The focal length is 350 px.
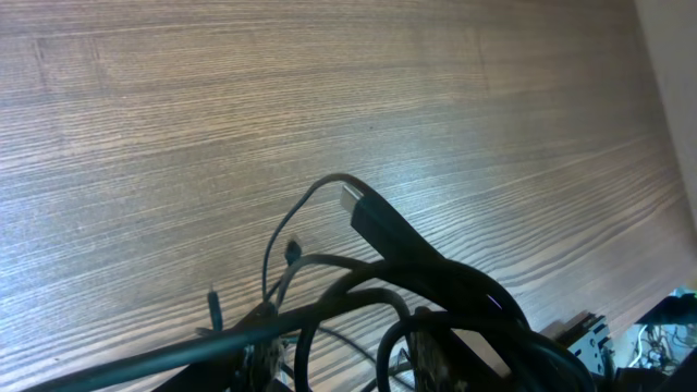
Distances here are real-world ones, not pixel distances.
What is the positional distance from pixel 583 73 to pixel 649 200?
26.6cm

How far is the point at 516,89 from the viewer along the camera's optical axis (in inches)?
19.87

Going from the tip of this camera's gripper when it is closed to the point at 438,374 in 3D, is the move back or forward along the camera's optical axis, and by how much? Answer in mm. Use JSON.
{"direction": "back", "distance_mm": 25}

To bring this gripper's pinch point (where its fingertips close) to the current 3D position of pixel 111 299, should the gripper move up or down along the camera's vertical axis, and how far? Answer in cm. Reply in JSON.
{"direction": "down", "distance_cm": 4.6}

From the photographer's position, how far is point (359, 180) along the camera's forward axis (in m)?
0.38

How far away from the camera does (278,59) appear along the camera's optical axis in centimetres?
35.3

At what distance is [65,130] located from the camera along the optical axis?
270mm

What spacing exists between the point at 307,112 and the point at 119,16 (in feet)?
0.58

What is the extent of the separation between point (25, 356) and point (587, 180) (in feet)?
2.27

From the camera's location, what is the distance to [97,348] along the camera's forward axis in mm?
262

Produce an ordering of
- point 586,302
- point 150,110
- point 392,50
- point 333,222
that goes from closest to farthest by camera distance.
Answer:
1. point 150,110
2. point 333,222
3. point 392,50
4. point 586,302

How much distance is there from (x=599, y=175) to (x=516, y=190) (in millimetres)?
202

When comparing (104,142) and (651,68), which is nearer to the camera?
(104,142)

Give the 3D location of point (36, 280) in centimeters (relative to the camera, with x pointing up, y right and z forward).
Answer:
(-6.0, -22.5, 25.2)

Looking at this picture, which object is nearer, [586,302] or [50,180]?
[50,180]

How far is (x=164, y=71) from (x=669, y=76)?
864 mm

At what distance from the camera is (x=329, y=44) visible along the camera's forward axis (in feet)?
1.25

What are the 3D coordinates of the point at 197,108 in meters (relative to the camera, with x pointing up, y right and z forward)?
(0.079, -0.135, 0.314)

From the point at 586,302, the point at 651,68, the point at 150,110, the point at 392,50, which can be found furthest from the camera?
the point at 651,68

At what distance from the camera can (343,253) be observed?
359 mm

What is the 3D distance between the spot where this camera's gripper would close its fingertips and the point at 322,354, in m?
0.27

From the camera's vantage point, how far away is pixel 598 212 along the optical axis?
1.831 feet

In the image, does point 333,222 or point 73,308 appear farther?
point 333,222

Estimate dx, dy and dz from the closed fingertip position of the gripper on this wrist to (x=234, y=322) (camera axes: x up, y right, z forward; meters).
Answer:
(-0.076, -0.099, 0.211)

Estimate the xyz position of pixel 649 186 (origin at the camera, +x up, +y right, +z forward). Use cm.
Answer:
(1.9, 54.8, 63.7)

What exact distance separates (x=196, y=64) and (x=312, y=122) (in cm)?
11.7

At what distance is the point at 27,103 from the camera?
10.30 inches
